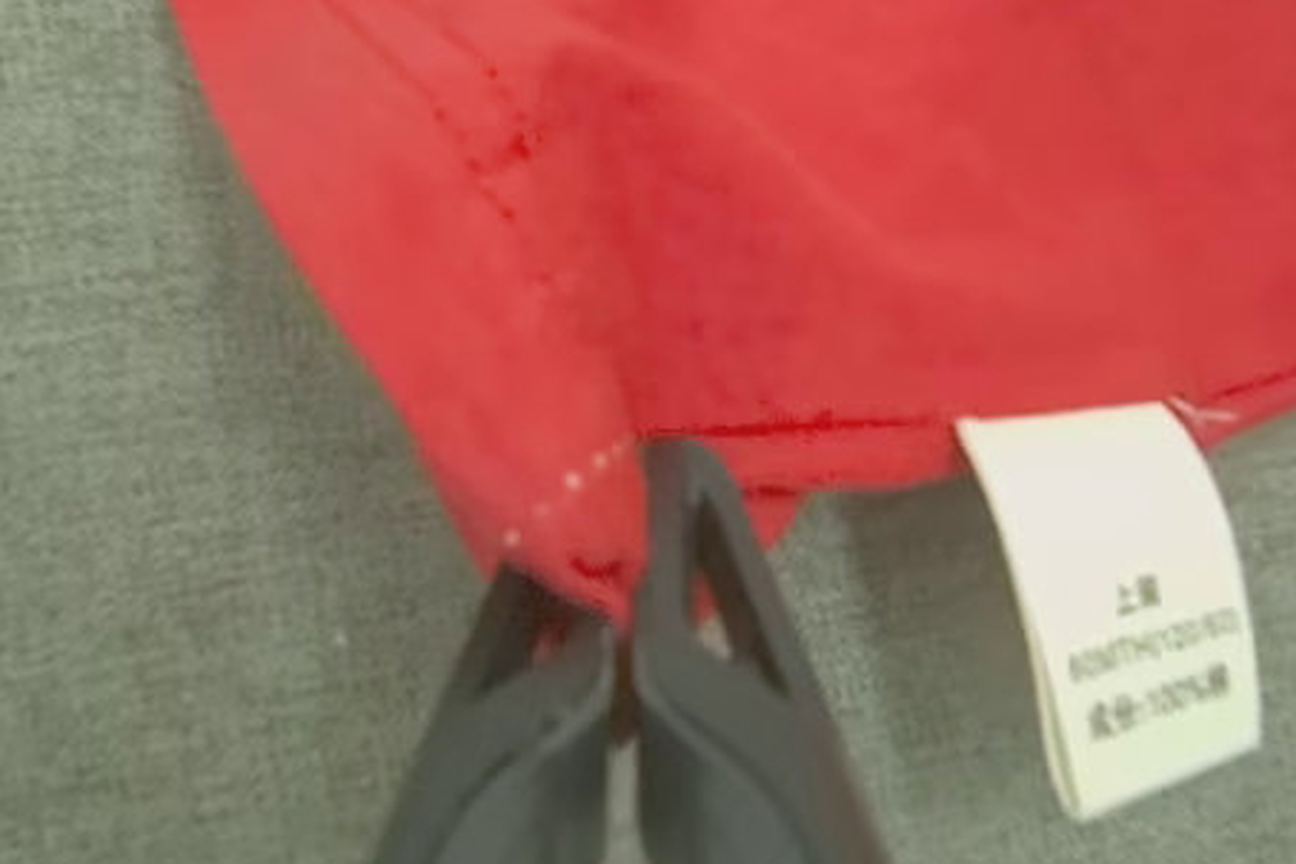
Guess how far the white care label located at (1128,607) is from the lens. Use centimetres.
10.6 cm.
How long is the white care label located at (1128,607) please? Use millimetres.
30 mm, roughly.
